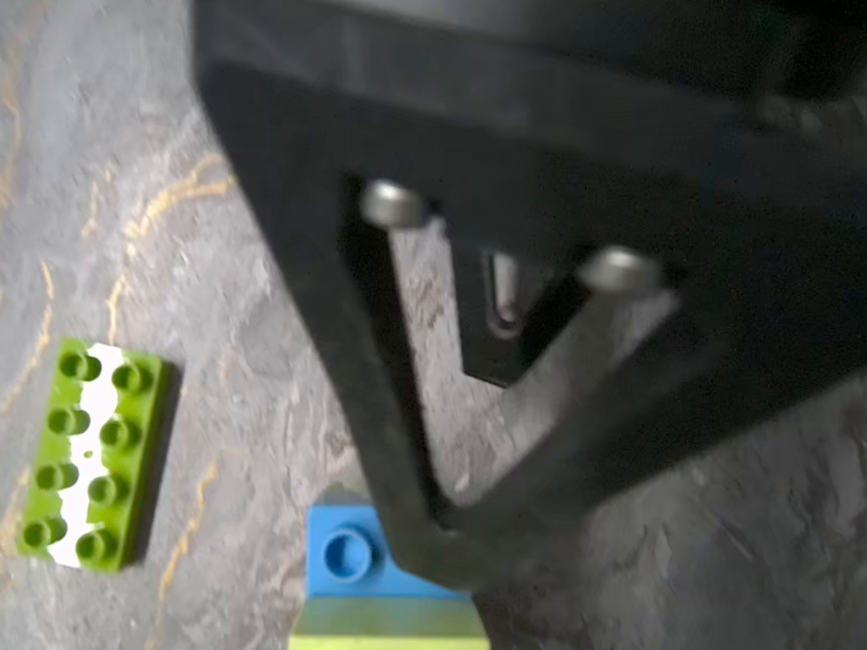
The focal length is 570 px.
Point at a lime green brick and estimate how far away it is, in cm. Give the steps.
Location: (97, 442)
Edge pixels: (39, 444), (151, 469)
Size in pixels = sqrt((151 - 39)**2 + (469 - 444)**2) = 115 px
Physical size ~ 3.3 cm
Depth = focal length * physical size / size in pixels = 570 * 3.3 / 115 = 16.4 cm
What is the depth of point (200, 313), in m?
0.176
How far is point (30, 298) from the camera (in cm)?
17.6
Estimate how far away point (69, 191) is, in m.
0.176
